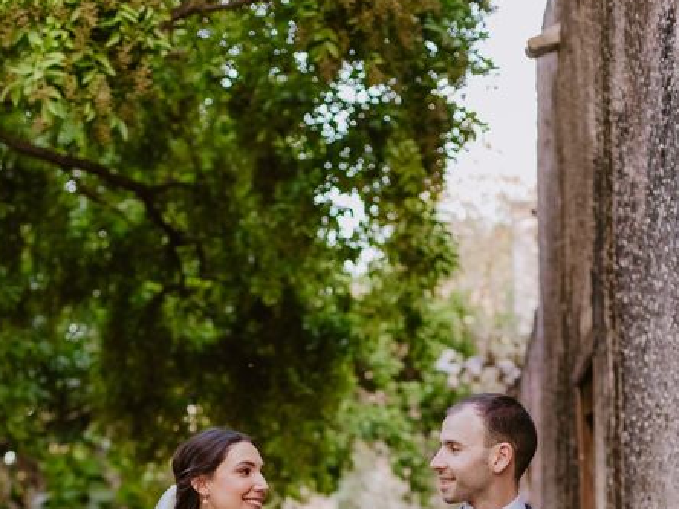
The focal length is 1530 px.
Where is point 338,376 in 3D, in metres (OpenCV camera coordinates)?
(-0.01, 1.25, 15.64)

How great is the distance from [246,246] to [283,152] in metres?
1.37

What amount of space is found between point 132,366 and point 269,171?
2959 millimetres

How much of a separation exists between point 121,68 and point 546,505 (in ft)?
20.9

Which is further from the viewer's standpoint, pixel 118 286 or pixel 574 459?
pixel 118 286

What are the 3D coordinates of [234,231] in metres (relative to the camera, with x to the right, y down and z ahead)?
(-1.02, -0.22, 14.82)

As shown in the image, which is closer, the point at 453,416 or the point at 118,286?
the point at 453,416

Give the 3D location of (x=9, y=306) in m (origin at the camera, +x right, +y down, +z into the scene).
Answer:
(-3.09, 0.49, 14.29)

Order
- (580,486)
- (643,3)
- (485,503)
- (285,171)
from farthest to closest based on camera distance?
(285,171), (580,486), (643,3), (485,503)

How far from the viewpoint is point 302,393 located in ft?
50.5

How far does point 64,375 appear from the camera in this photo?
722 inches

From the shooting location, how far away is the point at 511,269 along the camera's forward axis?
31586 mm

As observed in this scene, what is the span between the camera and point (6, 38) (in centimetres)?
811

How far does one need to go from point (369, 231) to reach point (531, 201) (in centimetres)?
1817

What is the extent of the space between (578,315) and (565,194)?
1.36 m

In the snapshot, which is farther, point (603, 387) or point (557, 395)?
point (557, 395)

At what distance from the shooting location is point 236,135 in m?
14.2

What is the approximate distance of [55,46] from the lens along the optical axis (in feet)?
26.4

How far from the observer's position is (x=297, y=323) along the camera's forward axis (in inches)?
608

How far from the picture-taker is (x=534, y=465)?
15.4 m

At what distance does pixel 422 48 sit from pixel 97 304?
525 cm

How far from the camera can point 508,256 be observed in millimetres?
31209

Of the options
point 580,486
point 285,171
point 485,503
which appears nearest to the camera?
point 485,503
